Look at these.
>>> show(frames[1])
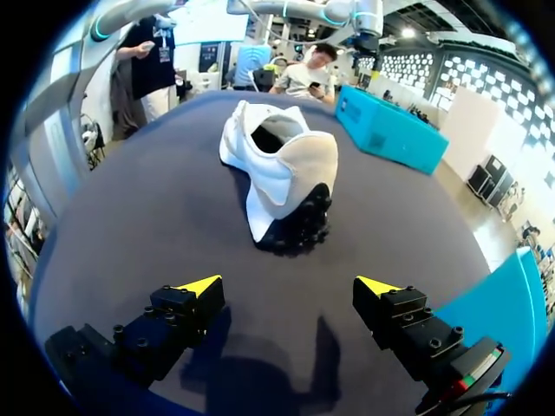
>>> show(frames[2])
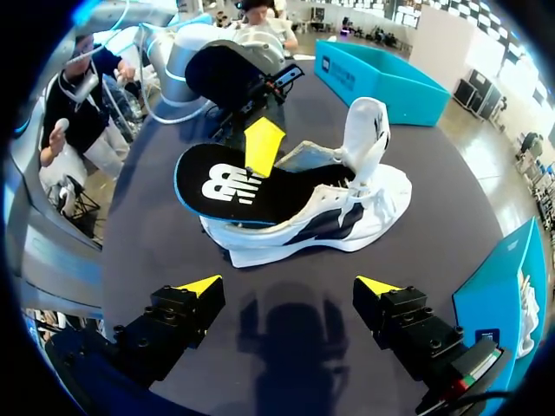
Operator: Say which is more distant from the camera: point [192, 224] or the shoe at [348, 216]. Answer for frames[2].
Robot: point [192, 224]
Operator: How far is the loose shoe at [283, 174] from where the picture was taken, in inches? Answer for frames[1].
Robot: 5.7
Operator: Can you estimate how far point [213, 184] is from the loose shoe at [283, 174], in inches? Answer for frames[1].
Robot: 6.0
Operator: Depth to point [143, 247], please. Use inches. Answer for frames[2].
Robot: 9.4
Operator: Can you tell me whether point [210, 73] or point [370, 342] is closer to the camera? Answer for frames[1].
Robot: point [370, 342]
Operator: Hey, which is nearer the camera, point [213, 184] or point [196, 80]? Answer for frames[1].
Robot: point [213, 184]
